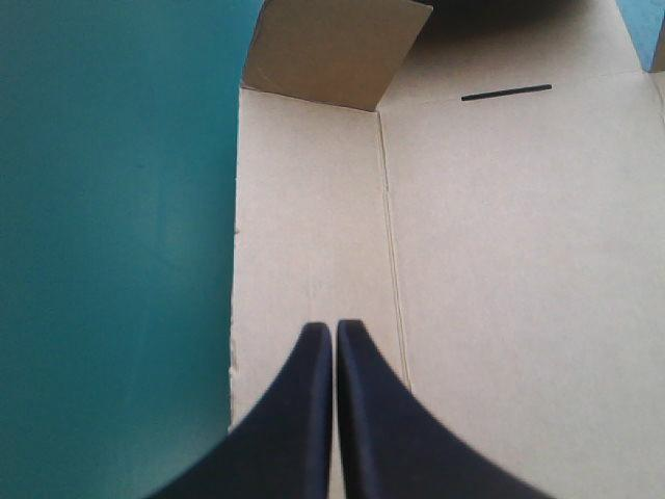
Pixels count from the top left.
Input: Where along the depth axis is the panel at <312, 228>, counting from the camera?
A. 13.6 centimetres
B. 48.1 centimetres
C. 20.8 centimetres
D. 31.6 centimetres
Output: D.
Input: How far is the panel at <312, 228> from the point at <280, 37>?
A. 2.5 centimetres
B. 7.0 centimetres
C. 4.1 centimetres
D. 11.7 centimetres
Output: D.
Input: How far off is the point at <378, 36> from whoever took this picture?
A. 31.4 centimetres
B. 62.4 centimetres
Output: A.
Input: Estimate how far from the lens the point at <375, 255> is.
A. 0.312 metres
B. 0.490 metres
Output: A.
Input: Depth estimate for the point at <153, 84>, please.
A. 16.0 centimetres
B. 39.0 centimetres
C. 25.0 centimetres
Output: B.
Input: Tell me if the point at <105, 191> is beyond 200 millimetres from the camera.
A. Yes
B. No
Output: A.
